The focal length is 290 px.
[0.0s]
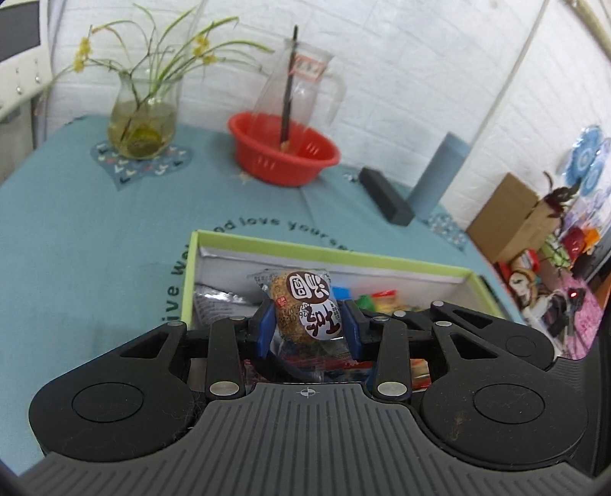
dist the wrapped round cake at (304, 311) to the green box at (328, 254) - 3 inches.
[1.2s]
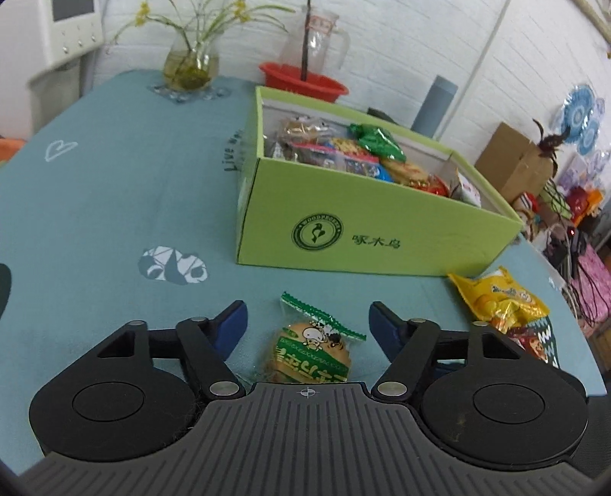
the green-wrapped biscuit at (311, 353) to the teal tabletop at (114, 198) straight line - 8 inches.
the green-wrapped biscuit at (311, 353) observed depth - 6 inches.
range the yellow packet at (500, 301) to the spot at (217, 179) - 12 inches.
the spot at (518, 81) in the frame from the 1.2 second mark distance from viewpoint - 25 inches.
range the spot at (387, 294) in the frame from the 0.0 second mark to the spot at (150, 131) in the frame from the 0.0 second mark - 15 inches.
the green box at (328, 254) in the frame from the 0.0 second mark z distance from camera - 8 inches.
